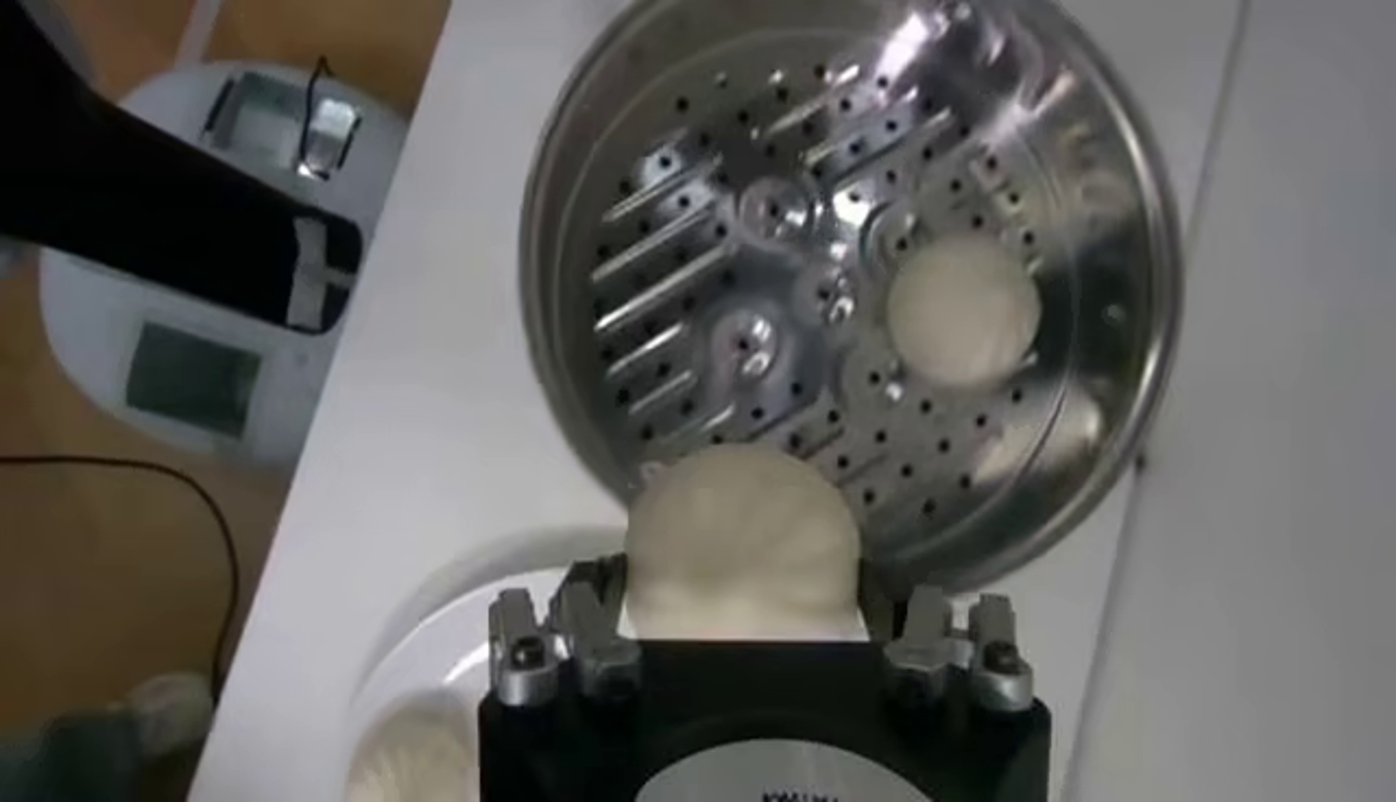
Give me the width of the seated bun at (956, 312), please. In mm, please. Roughly 75 mm.
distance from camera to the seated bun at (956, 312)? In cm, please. Roughly 35.0 cm.
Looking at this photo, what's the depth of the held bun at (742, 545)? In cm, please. Roughly 21.7 cm.
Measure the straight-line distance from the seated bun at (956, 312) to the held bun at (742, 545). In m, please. Roughly 0.194 m.
